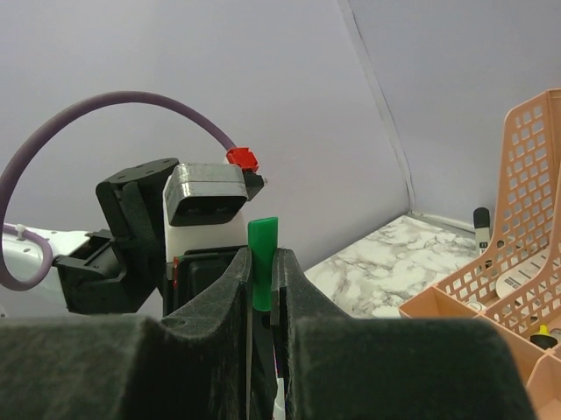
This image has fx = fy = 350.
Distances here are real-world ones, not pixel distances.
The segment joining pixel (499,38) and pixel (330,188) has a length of 442 millimetres.
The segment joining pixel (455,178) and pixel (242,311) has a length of 752 millimetres.
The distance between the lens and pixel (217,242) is 232 millimetres.
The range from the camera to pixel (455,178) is 725 millimetres.
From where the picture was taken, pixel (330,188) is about 844 millimetres away.
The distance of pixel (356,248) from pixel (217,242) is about 644 millimetres.
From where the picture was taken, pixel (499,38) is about 509 millimetres away.
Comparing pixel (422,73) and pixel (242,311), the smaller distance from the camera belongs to pixel (242,311).
